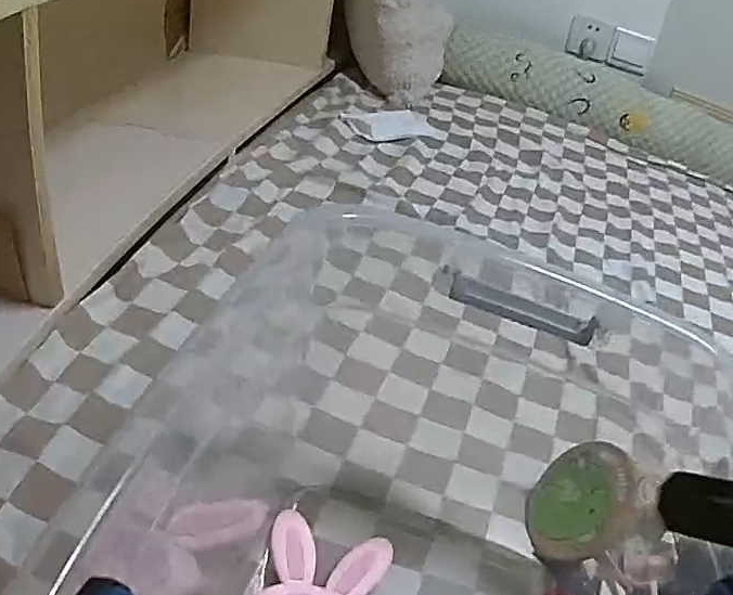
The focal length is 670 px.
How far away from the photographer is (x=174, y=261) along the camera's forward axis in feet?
2.000

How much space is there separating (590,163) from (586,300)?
0.756m

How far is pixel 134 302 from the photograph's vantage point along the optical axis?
556 mm

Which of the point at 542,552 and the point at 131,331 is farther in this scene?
the point at 131,331

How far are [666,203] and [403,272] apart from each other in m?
0.774

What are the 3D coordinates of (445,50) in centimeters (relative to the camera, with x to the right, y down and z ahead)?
(13.8, -46.2, 117.4)

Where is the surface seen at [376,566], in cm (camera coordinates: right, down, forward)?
(0.5, 16.9, 39.6)

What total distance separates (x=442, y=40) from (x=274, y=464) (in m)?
0.872

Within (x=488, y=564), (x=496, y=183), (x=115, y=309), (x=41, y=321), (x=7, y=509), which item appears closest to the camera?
(x=7, y=509)

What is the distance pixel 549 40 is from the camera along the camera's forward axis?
1.226 m

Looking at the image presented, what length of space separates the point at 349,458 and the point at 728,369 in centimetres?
27.4

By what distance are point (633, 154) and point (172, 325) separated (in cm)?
88.7

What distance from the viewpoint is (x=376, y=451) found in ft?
1.611

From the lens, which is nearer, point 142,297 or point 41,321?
point 41,321

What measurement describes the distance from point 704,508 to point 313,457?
35.0 centimetres

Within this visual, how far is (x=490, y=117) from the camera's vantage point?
1.084 m

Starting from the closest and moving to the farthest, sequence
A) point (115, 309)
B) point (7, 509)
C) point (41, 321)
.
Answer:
point (7, 509) < point (41, 321) < point (115, 309)

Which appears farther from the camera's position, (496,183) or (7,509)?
(496,183)

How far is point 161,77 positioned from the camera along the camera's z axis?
3.119 ft

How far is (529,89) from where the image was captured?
115.2cm

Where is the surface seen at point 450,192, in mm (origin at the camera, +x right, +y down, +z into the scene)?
(106, -136, 846)

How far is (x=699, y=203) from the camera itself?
1.016 m

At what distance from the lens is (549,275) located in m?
0.360
